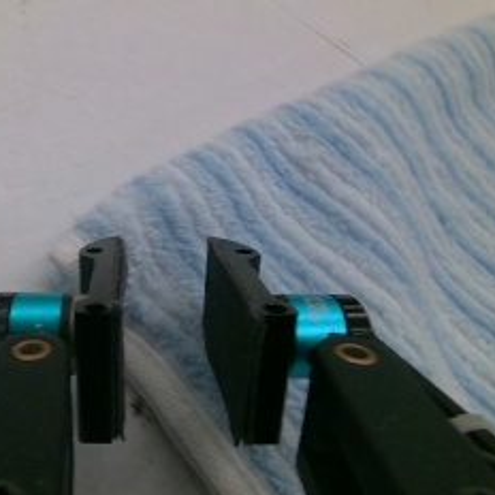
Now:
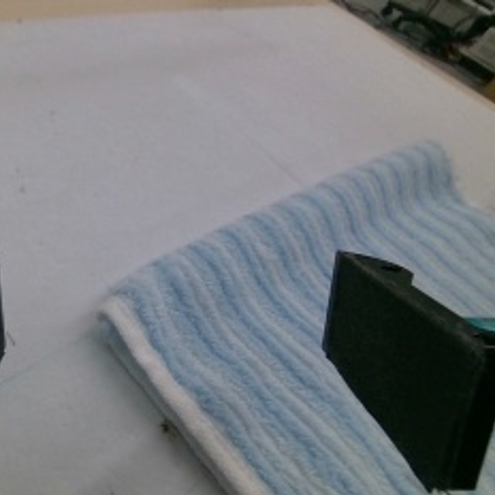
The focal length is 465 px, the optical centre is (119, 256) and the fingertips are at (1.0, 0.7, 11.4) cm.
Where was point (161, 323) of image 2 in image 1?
[139, 269]
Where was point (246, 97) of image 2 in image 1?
out of view
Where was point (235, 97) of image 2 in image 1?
out of view
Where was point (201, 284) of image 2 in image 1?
[204, 209]
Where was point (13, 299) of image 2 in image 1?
out of view
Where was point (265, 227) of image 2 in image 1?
[302, 116]
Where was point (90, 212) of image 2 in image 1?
[59, 122]
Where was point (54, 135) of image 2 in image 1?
[21, 30]
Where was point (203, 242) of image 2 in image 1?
[210, 146]
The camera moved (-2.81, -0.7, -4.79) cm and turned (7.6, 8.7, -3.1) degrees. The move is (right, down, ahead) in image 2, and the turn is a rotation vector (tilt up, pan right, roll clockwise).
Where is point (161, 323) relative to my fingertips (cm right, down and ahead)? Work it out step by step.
Match in image 1: (139, 269)
Lens distortion: small
With the camera's turn undone = (139, 269) rotated by (-7.6, -8.7, 3.1) degrees = (65, 331)
Parallax in x = 65 - 161 = -96 px
Pixels from centre = 65 - 119 = -54 px
Depth = (focal length × move right - pixels from centre × move ahead) / parallax = (465 × (-2.81) - (-54) × (-4.79)) / (-96) = (-1306.65 - 258.66) / (-96) = -1565.31 / (-96) = 16.3 cm
Right of the camera = (x - centre x) × depth / focal length = (161 - 119) × 16.3 / 465 = 1.5 cm
Down from the camera = (y - centre y) × depth / focal length = (323 - 256) × 16.3 / 465 = 2.3 cm
From the fingertips = (right, down, depth) - fingertips = (1.5, 2.3, 16.3) - (1.0, 0.7, 11.4) = (0.5, 1.6, 4.9) cm
If I closed now, would that point be between the fingertips? no
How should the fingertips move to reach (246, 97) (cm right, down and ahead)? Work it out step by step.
Match in image 1: out of view, so can't triangulate
Estimated depth ≈ 31.2 cm
Right of the camera = (x - centre x) × depth / focal length = (246 - 119) × 31.2 / 465 = 8.5 cm
Down from the camera = (y - centre y) × depth / focal length = (97 - 256) × 31.2 / 465 = -10.7 cm
From the fingertips = (right, down, depth) - fingertips = (8.5, -10.7, 31.2) - (1.0, 0.7, 11.4) = (7.5, -11.4, 19.8) cm
If I closed now, would that point be between the fingertips? no
